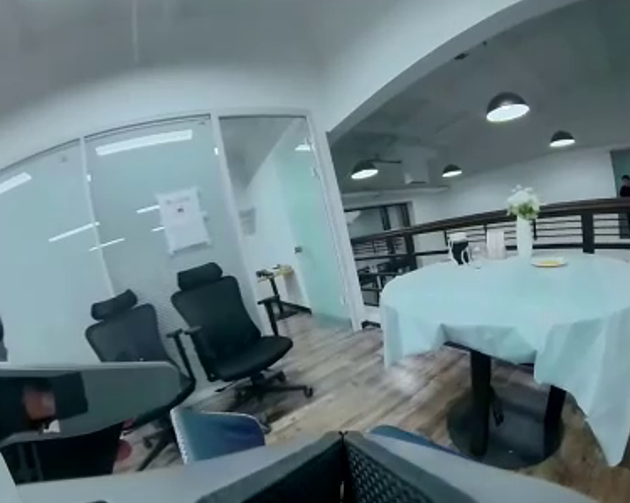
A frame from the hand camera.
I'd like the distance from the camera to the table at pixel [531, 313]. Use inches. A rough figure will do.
About 17 inches from the camera.
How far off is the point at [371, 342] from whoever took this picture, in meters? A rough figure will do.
2.23 meters, roughly.
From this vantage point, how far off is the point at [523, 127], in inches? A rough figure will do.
That's 172 inches.
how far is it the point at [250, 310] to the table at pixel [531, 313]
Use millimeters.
Close to 2022 millimeters.
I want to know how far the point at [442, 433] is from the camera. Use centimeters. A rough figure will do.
Approximately 90 centimeters.
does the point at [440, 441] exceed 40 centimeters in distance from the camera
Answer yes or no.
Yes
